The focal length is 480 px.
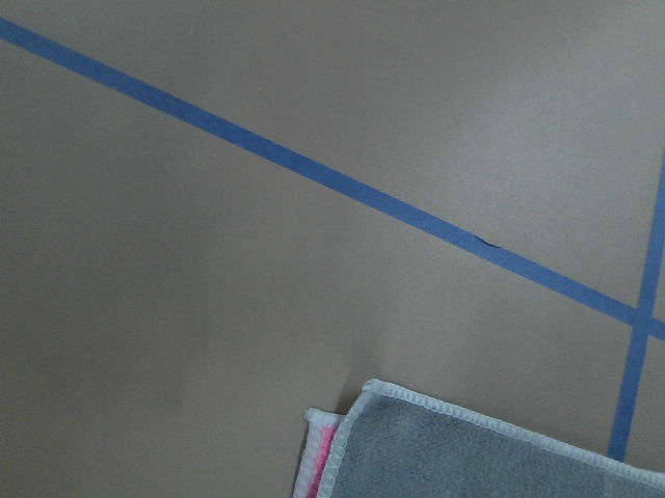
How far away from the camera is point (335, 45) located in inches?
10.41

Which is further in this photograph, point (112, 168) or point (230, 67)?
point (230, 67)

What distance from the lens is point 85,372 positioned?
206mm

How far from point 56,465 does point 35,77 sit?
0.582 ft

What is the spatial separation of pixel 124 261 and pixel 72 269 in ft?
0.072

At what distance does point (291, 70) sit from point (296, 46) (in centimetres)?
1.5

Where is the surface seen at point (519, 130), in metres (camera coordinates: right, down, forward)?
(0.106, -0.069, 0.273)

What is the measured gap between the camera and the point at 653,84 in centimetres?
29.9

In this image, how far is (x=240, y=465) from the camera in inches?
8.21

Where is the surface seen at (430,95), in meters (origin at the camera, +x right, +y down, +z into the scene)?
(0.055, -0.086, 0.268)

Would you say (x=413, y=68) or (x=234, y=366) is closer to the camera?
(x=234, y=366)

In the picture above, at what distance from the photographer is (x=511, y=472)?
8.90 inches

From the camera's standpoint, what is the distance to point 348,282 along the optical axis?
0.236 metres

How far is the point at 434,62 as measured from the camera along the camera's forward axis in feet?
0.897

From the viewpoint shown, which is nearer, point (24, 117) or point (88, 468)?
point (88, 468)

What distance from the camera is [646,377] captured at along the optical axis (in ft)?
0.827

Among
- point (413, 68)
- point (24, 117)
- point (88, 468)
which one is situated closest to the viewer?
point (88, 468)

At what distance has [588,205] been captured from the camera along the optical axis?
10.65 inches

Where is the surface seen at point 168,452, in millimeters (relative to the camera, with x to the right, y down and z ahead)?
(-69, 86, 205)

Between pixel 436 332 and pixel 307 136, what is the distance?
0.119 metres

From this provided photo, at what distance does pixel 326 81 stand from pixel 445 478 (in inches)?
8.11

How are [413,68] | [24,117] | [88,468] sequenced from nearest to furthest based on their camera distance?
[88,468] < [24,117] < [413,68]

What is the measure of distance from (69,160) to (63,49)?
5.9 cm
